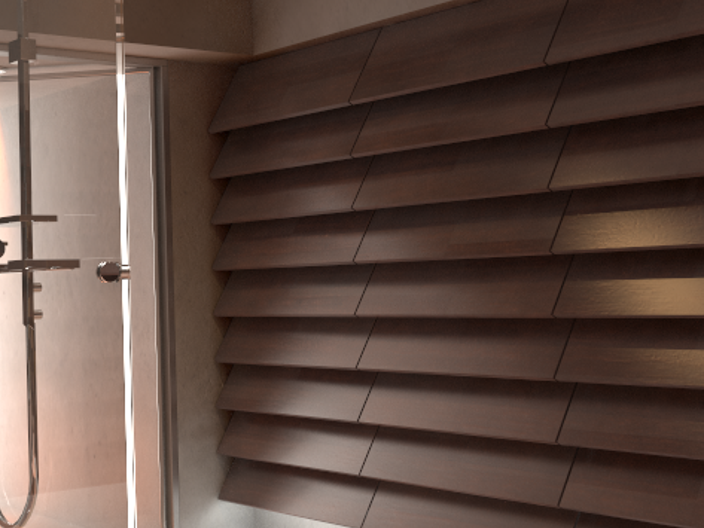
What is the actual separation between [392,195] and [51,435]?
207cm

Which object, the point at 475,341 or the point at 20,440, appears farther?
the point at 475,341

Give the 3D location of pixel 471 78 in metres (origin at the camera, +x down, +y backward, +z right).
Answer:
(-0.59, -4.19, 0.38)

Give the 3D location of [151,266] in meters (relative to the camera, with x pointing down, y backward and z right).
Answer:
(0.01, -5.40, -0.81)

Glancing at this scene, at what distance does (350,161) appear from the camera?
488 centimetres

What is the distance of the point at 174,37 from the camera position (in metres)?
5.14

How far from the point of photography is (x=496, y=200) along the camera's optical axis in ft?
13.9

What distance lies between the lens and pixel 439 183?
4.36 meters

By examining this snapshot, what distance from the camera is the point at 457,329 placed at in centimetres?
437

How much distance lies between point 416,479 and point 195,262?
151 centimetres

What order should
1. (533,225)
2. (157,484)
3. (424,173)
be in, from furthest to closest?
(157,484)
(424,173)
(533,225)

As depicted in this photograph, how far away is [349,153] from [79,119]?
204 centimetres

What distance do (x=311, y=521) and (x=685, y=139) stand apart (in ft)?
7.91

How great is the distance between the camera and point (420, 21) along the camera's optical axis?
4615 mm

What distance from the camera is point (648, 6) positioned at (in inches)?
144

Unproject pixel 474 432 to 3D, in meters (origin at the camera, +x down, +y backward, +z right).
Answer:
(0.54, -4.20, 0.39)

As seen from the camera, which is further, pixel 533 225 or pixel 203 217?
pixel 203 217

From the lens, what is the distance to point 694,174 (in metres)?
3.48

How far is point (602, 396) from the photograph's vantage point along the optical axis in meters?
3.86

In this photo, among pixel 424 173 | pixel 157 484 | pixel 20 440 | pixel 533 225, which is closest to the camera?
pixel 20 440

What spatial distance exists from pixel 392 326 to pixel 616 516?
1217 millimetres

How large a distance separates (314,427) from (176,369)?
2.27ft

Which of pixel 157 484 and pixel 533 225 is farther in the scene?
pixel 157 484
